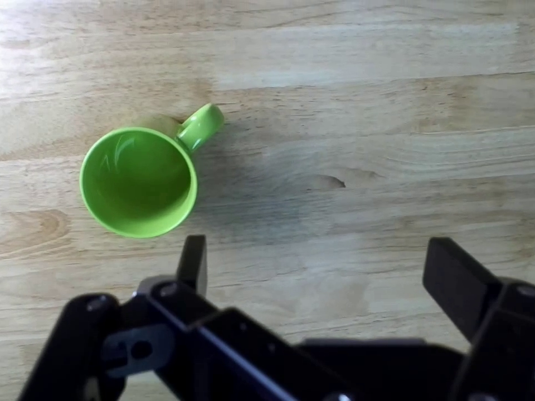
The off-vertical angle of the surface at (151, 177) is 84°.
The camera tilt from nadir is 20°.
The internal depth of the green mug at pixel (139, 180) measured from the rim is 3.7 inches.
